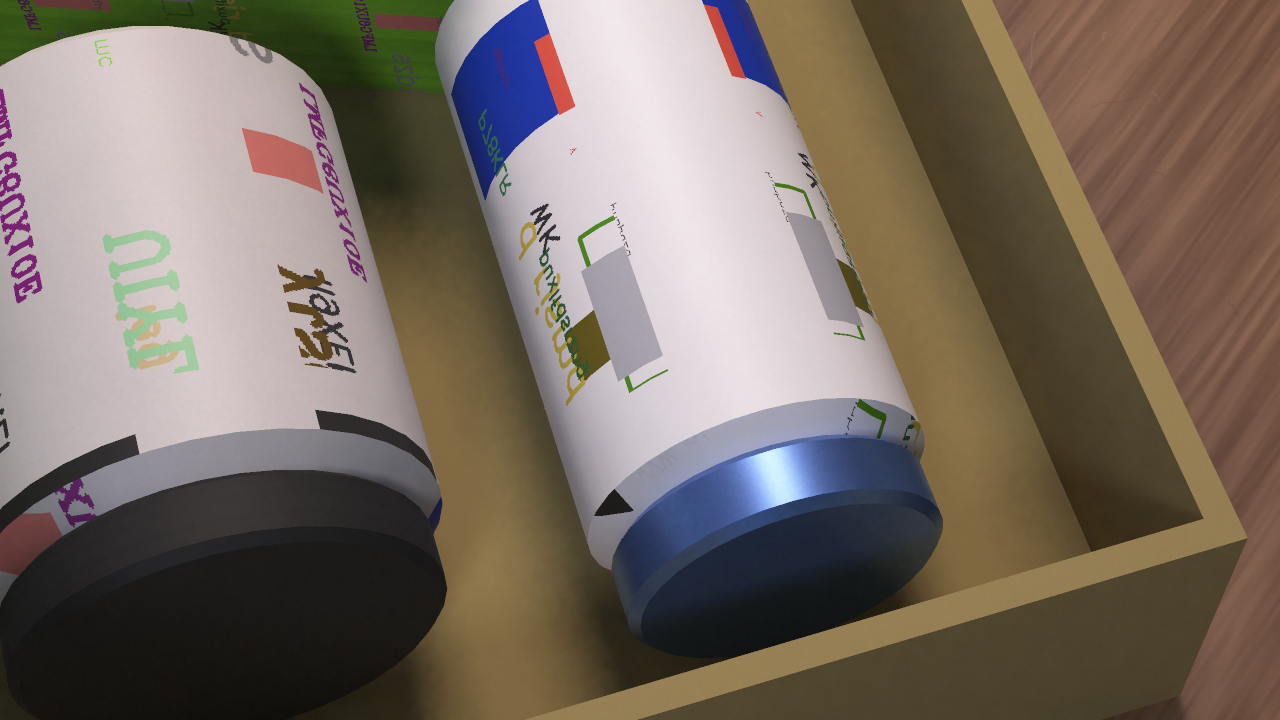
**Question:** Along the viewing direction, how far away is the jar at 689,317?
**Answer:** The photo places the jar at 689,317 at a depth of 0.439 m.

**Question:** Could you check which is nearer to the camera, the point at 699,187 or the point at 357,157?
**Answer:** Between the point at 699,187 and the point at 357,157, the one that comes first in depth is the point at 699,187.

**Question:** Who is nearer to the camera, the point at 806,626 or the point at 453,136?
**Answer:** Measured from the camera, the closer of the point at 806,626 and the point at 453,136 is the point at 806,626.

